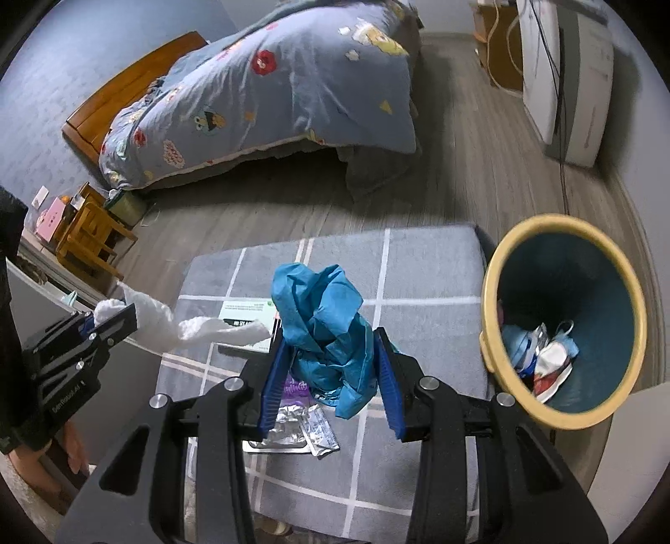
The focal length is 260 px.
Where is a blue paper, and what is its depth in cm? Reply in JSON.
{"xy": [317, 306], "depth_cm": 10.7}
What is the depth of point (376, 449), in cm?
22.2
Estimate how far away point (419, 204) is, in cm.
65.2
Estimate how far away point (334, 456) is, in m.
0.231
